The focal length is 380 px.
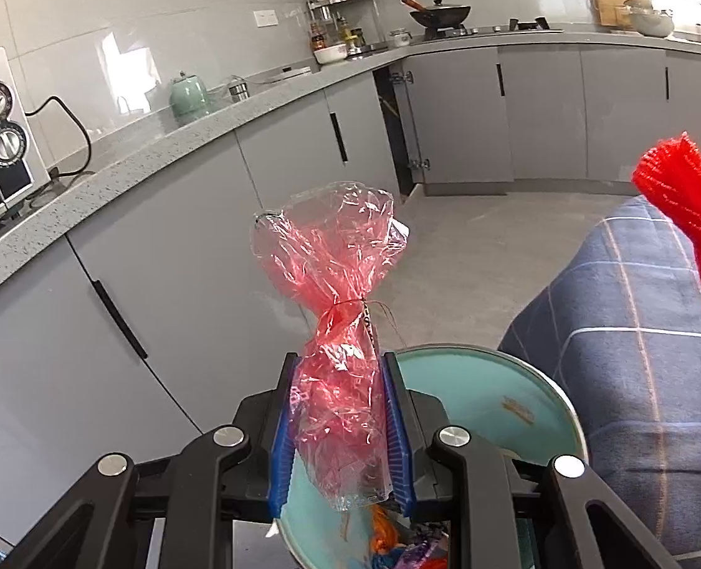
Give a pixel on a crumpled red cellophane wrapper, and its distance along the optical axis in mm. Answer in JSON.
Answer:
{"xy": [334, 291], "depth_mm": 136}

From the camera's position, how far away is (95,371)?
452mm

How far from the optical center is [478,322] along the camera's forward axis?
116.5cm

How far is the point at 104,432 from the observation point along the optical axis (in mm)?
460

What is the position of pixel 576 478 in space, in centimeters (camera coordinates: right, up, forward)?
(4.7, -4.0, 6.2)

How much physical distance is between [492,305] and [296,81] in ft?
2.946

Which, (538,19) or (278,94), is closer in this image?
(278,94)

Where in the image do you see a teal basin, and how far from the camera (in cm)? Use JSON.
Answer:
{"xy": [537, 403], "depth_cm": 26.5}

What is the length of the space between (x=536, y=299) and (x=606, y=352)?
155mm

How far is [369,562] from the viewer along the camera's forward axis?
0.319 metres

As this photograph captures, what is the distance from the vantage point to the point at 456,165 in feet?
5.849

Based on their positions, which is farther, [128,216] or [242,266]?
[242,266]

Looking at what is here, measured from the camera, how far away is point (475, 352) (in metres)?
0.301

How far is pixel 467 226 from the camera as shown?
1619 mm

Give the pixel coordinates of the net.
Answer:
[693, 229]

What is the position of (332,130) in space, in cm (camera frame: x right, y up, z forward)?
(-4.8, 42.7, 100.9)

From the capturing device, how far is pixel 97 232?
1.468 feet

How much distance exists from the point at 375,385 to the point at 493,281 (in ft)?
4.252

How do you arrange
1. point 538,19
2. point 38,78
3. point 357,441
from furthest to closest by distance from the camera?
point 538,19, point 38,78, point 357,441

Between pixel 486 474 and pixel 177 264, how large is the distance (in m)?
0.611
